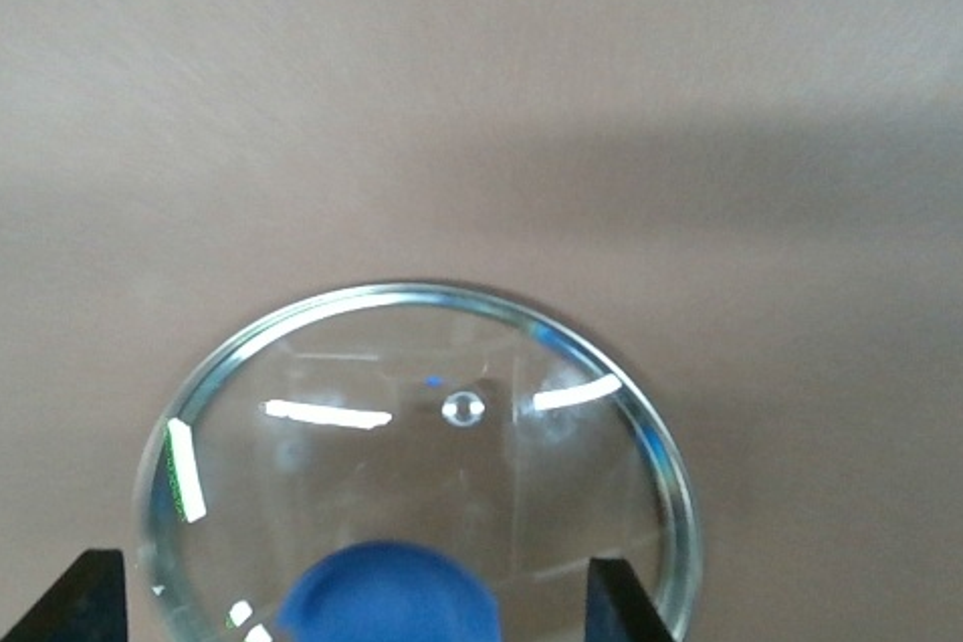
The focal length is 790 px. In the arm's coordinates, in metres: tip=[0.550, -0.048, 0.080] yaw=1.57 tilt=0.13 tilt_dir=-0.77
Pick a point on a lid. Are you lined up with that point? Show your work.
Lid: at (384, 483)
Where the gripper would land: (371, 549)
Error right in the picture ~ -0.003 m
Error up in the picture ~ -0.007 m (as if seen from straight overhead; perspective puts the point's pixel above the landing spot)
Picture right, in the arm's axes = (cos(yaw), sin(yaw)) = (cos(1.57), sin(1.57)) = (0.001, 1.000)
Picture up, in the arm's axes = (-sin(yaw), cos(yaw)) = (-1.000, 0.001)
Move = error right * picture right + error up * picture up = -0.003 * (0.001, 1.000) + (-0.007) * (-1.000, 0.001) = (0.007, -0.003) m
Goal = tip + move = (0.550, -0.048) + (0.007, -0.003) = (0.557, -0.051) m
Distance to move = sqrt(0.007**2 + (-0.003)**2) = 0.008 m
Lined up (within 0.02 m)? 0.008 < 0.02, so yes
